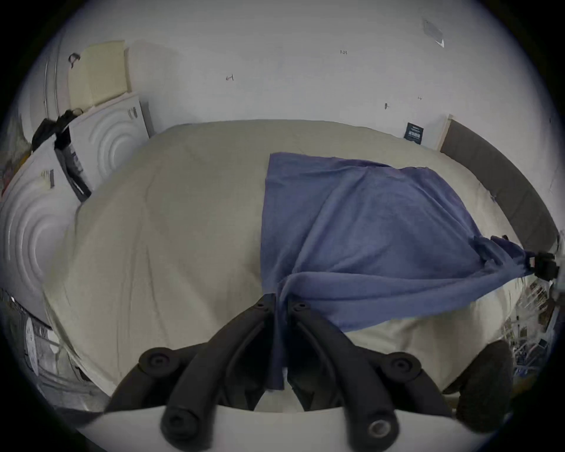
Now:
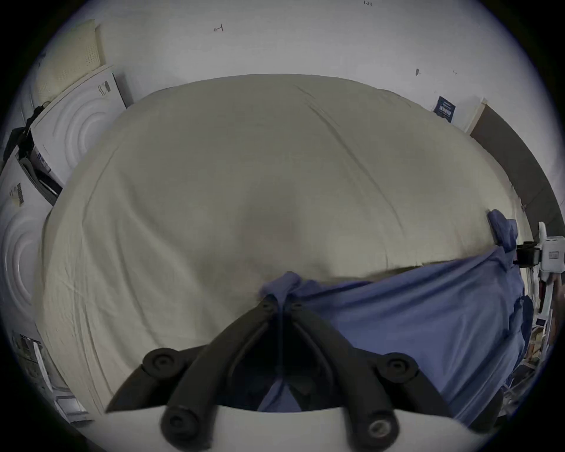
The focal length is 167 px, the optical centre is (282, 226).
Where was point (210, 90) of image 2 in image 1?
[229, 131]
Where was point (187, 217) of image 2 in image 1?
[241, 194]
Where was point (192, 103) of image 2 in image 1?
[219, 140]
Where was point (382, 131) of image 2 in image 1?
[345, 157]
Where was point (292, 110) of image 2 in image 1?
[289, 148]
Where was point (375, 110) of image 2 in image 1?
[344, 144]
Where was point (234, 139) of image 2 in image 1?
[258, 163]
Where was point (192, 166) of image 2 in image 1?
[237, 175]
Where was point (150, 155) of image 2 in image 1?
[202, 168]
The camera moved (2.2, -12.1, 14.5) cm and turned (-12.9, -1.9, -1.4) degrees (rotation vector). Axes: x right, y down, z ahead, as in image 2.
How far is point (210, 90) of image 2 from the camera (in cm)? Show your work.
Same point in image 1: (229, 131)
Lens distortion: too large to triangulate
Depth by eye: about 36.7 cm
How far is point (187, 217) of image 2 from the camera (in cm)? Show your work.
Same point in image 1: (241, 194)
Lens distortion: too large to triangulate
Depth by eye: about 14.1 cm
